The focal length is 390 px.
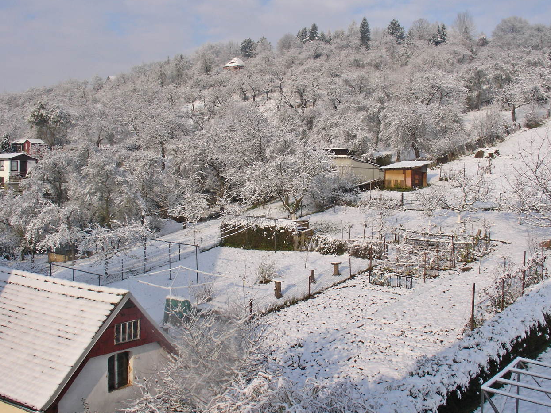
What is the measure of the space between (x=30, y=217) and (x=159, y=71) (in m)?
59.4

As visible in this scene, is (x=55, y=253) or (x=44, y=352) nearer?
(x=44, y=352)

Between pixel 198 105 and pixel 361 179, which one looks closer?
pixel 361 179

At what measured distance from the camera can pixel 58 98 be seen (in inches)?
2579

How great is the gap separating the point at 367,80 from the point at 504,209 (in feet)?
117

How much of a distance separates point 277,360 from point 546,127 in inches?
1739

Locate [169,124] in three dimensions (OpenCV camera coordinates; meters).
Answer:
(-11.82, -9.22, 43.90)

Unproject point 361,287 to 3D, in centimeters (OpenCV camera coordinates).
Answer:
(401, 381, 1805)

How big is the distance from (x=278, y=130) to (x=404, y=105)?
16.6 metres

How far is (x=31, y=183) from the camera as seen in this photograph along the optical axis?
3068 cm

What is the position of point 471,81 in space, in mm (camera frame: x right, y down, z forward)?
(28871, -18408, 56805)

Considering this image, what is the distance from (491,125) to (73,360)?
45.8 m

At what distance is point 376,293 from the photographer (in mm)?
17131

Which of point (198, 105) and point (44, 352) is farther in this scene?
point (198, 105)

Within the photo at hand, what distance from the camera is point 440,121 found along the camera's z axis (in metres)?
43.3

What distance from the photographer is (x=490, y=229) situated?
2360 cm

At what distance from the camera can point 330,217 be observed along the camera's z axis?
94.5ft

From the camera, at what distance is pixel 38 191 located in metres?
30.1

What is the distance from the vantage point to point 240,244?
26358mm

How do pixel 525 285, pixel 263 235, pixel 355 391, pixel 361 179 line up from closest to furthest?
1. pixel 355 391
2. pixel 525 285
3. pixel 263 235
4. pixel 361 179

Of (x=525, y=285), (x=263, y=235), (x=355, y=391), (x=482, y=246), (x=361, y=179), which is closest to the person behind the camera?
(x=355, y=391)

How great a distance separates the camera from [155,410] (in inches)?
302

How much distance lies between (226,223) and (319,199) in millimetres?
8231
